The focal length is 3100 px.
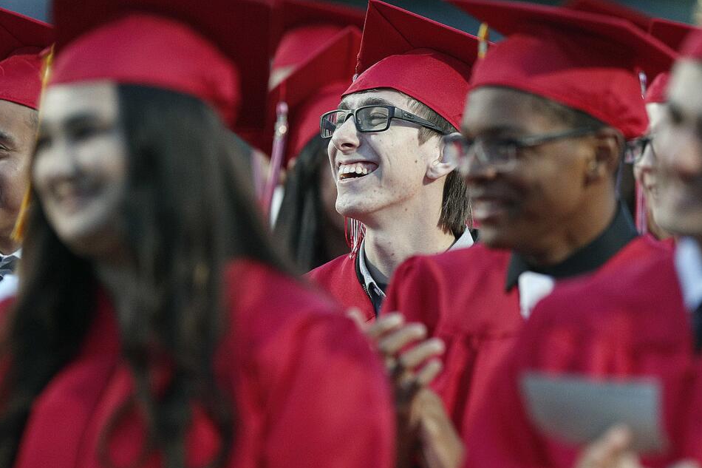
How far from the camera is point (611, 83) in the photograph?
24.9ft

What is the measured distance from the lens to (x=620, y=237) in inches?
293

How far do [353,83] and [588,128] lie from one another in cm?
305

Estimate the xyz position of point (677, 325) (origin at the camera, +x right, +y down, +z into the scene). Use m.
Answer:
(0.61, 0.17, 5.78)

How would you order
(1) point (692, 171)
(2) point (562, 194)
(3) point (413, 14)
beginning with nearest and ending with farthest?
(1) point (692, 171), (2) point (562, 194), (3) point (413, 14)

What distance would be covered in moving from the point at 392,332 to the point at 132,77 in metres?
1.18

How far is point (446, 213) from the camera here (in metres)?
10.3

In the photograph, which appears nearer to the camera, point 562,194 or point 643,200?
point 562,194

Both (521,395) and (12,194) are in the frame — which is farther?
(12,194)

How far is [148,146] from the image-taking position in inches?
228

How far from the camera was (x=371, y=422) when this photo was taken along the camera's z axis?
5.67m

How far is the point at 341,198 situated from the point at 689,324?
451 cm

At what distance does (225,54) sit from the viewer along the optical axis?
6335mm

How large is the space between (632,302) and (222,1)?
3.38ft

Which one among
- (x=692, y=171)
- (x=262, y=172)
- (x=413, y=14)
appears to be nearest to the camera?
(x=692, y=171)

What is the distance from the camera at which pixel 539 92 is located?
7.35 m

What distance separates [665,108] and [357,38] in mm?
7266

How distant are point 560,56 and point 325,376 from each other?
204cm

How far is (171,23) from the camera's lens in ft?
20.4

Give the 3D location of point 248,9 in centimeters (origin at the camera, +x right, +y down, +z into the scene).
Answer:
(-21, -45, 623)

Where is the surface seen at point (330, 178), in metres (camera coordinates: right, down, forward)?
(-0.09, -0.23, 13.01)

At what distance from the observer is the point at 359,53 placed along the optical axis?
10529 mm

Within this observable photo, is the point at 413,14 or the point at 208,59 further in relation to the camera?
the point at 413,14
